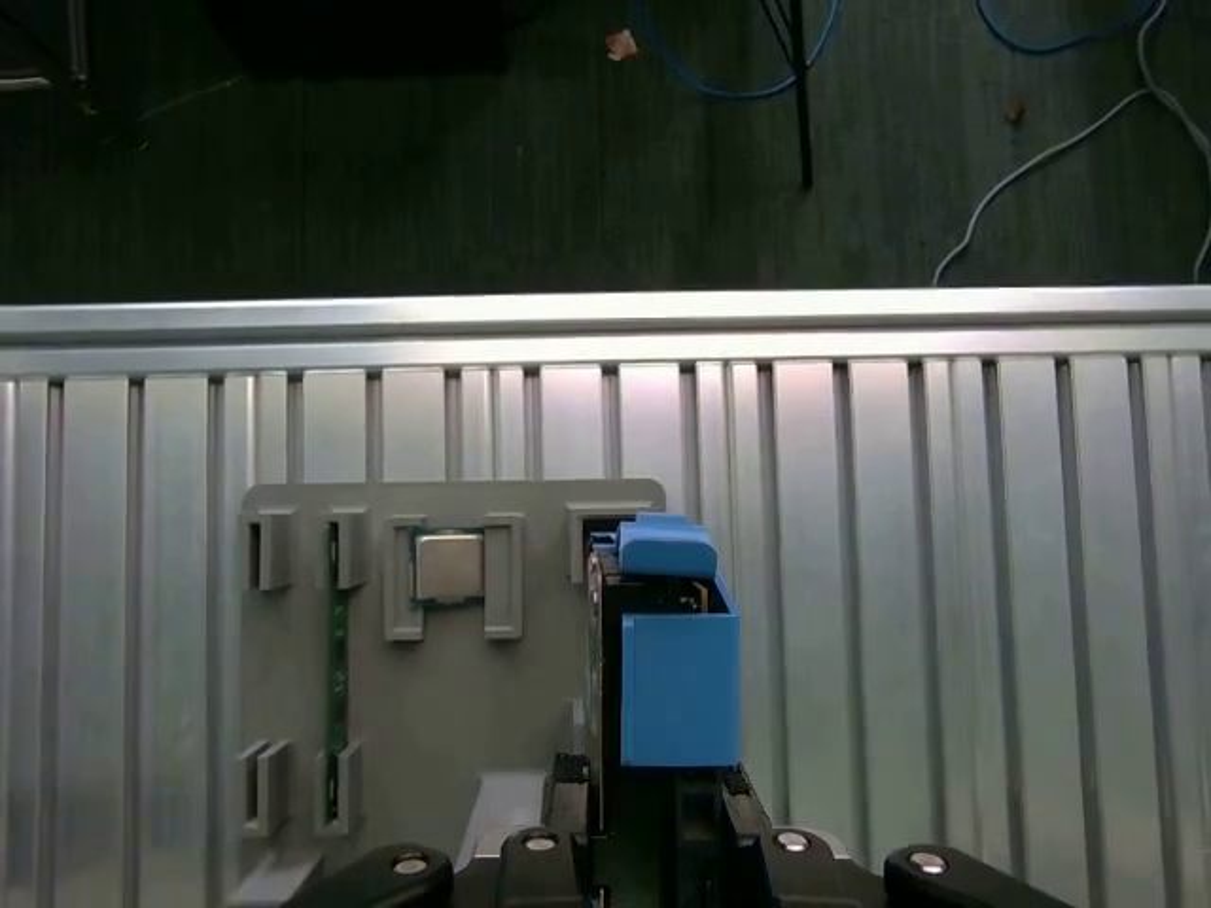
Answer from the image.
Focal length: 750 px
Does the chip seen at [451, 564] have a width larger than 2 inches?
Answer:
No.
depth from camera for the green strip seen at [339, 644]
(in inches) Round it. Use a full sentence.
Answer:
In camera coordinates, the green strip seen at [339, 644] has a depth of 14 inches.
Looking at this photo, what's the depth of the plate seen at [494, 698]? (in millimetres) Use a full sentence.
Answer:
The estimated depth of the plate seen at [494, 698] from the camera is 358 millimetres.
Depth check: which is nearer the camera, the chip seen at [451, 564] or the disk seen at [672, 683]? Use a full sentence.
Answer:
In the depth comparison of the chip seen at [451, 564] and the disk seen at [672, 683], the closer one is the disk.
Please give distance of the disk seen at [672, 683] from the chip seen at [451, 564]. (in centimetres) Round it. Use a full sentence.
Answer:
Between the disk seen at [672, 683] and the chip seen at [451, 564], the distance is 24 centimetres.
